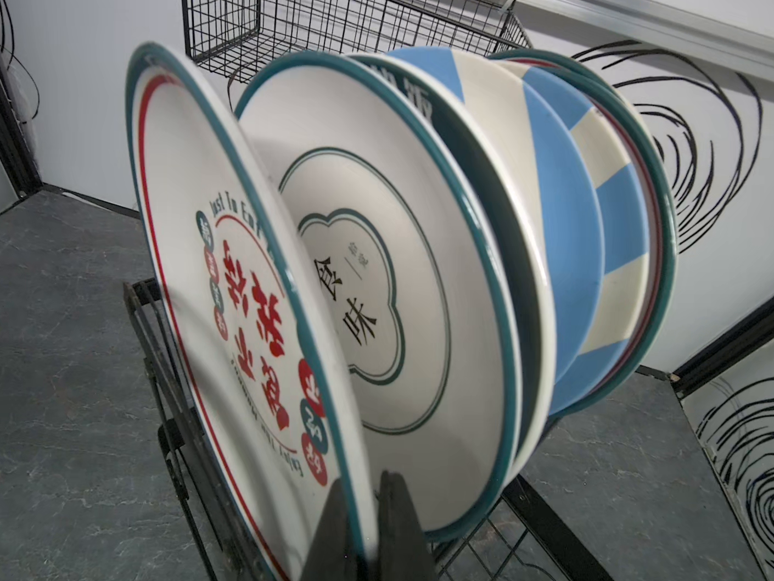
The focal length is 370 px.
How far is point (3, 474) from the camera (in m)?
0.350
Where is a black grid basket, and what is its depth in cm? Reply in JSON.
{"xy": [265, 7], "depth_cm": 41.0}
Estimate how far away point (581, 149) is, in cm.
15.9
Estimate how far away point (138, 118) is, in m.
0.146
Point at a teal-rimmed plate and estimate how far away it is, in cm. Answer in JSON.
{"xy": [386, 213], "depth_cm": 12.6}
